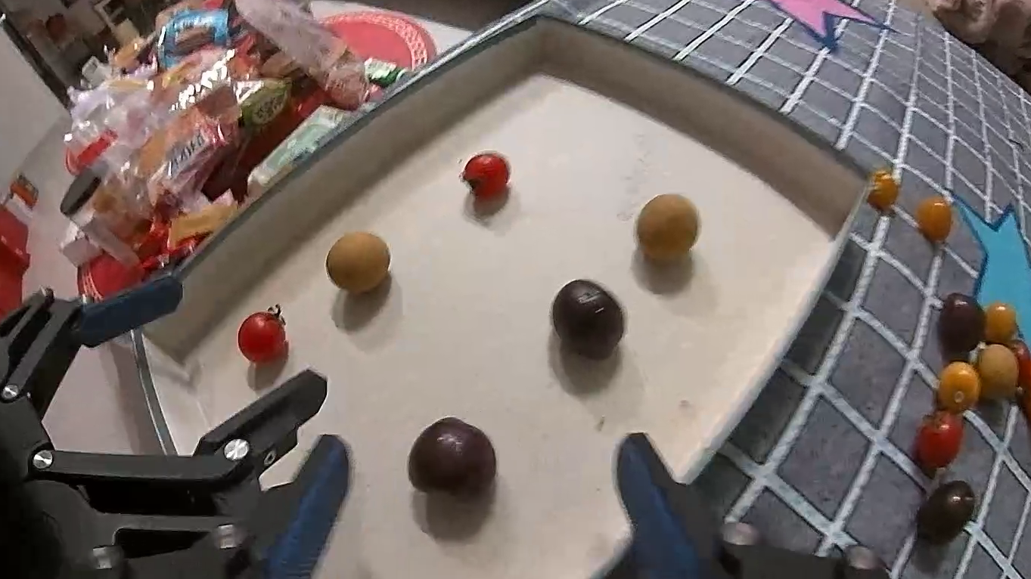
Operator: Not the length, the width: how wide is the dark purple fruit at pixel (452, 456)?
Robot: 2.7 centimeters
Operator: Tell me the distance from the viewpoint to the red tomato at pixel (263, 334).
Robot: 18.1 centimeters
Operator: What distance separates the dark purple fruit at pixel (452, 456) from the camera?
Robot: 13.8 centimeters
